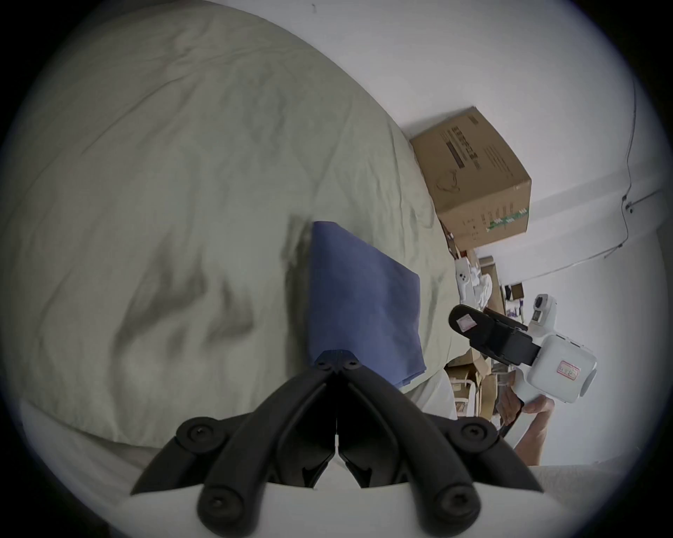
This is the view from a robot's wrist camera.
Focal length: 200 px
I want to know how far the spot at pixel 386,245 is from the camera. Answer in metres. Maybe 0.340 metres.
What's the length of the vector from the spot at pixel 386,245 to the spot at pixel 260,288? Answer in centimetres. 24.3 centimetres
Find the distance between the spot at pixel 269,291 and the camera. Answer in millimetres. About 164 millimetres from the camera.
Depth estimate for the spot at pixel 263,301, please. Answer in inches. The spot at pixel 263,301 sits about 6.2 inches away.
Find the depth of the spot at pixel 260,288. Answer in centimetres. The camera is 15.9 centimetres from the spot at pixel 260,288.
